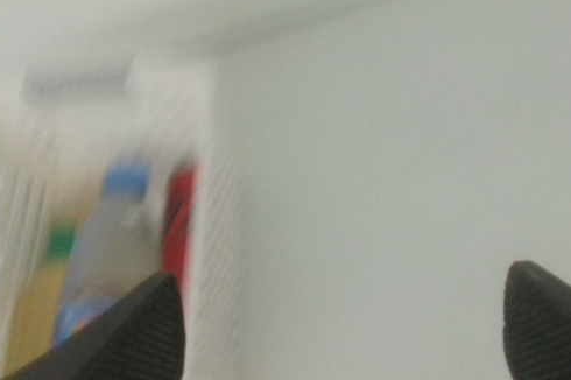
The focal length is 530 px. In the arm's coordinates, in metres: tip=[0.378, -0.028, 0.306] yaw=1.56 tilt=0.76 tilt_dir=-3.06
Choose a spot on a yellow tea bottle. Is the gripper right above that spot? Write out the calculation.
Yellow tea bottle: at (33, 303)
Where the gripper would land: (379, 354)
Error right in the picture ≈ -0.257 m
Error up in the picture ≈ 0.046 m
Picture right, in the arm's axes = (cos(yaw), sin(yaw)) = (cos(1.56), sin(1.56)) = (0.011, 1.000)
Picture up, in the arm's axes = (-sin(yaw), cos(yaw)) = (-1.000, 0.011)
Move = error right × picture right + error up × picture up = -0.257 × (0.011, 1.000) + 0.046 × (-1.000, 0.011) = (-0.049, -0.256) m
Target = tip + move = (0.378, -0.028) + (-0.049, -0.256) = (0.329, -0.284) m
Distance to move = √((-0.049)² + (-0.256)²) = 0.261 m
Lined up (within 0.02 m)? 0.261 ≥ 0.02, so no
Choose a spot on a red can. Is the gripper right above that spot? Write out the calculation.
Red can: at (181, 223)
Where the gripper would land: (379, 354)
Error right in the picture ≈ -0.149 m
Error up in the picture ≈ 0.104 m
Picture right, in the arm's axes = (cos(yaw), sin(yaw)) = (cos(1.56), sin(1.56)) = (0.011, 1.000)
Picture up, in the arm's axes = (-sin(yaw), cos(yaw)) = (-1.000, 0.011)
Move = error right × picture right + error up × picture up = -0.149 × (0.011, 1.000) + 0.104 × (-1.000, 0.011) = (-0.106, -0.148) m
Target = tip + move = (0.378, -0.028) + (-0.106, -0.148) = (0.272, -0.176) m
Distance to move = √((-0.106)² + (-0.148)²) = 0.182 m
Lined up (within 0.02 m)? 0.182 ≥ 0.02, so no
